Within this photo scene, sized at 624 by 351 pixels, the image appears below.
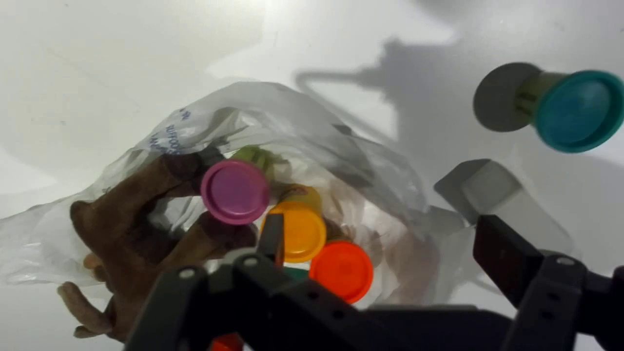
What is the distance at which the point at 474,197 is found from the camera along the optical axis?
10.98 inches

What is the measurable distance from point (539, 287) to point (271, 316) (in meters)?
0.072

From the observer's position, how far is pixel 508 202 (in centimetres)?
25.0

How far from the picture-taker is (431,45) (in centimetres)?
26.3

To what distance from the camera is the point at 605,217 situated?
31.3cm

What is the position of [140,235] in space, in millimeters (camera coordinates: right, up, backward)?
(-143, -48, -294)

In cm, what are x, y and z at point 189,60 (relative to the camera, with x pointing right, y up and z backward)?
(-9.7, 9.2, -27.9)

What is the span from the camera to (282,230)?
5.62 inches

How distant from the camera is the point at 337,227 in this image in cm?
32.2

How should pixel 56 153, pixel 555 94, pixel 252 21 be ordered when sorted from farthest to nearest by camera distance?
pixel 56 153 → pixel 252 21 → pixel 555 94

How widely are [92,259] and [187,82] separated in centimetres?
20.0

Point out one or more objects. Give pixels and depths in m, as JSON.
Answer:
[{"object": "orange-red cup", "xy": [342, 271], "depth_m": 0.286}]

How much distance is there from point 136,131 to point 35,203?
0.137 meters

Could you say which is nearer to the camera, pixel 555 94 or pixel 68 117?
pixel 555 94

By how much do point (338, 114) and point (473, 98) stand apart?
105 mm

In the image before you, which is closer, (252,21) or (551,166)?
(252,21)

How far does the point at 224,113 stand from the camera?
23.8 cm

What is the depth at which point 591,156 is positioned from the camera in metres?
0.290
